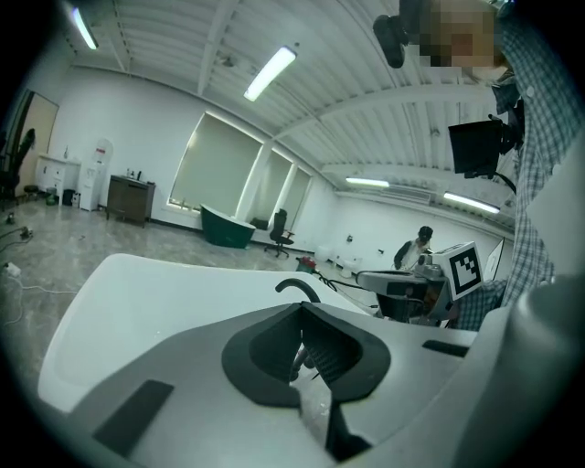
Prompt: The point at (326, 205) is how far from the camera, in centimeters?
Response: I'd say 501.7 centimeters.

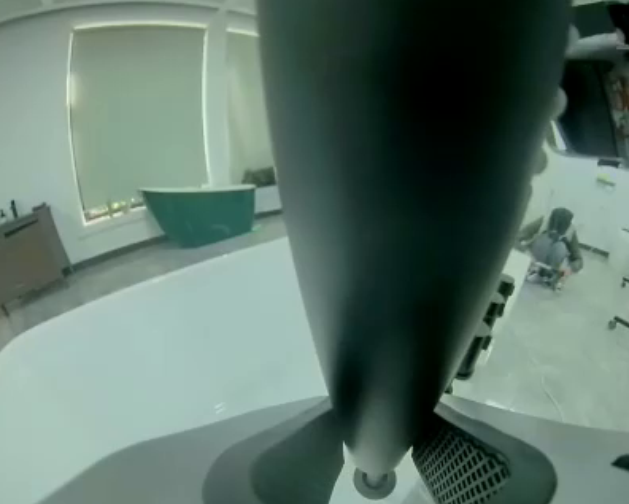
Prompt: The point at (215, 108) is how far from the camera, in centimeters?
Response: I'd say 288.2 centimeters.

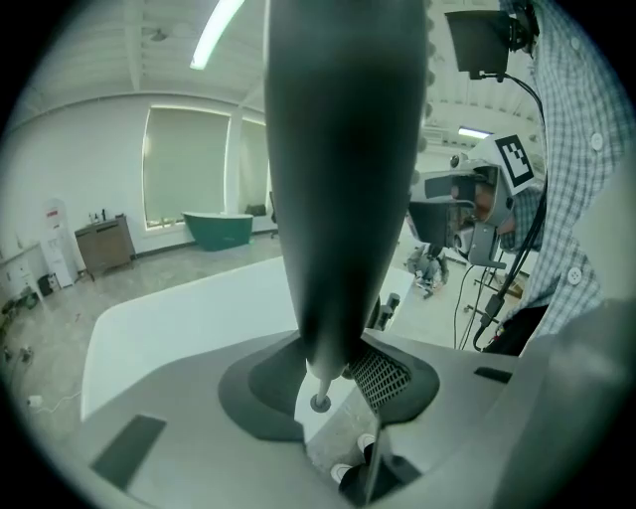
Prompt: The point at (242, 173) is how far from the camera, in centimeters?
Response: I'd say 281.5 centimeters.

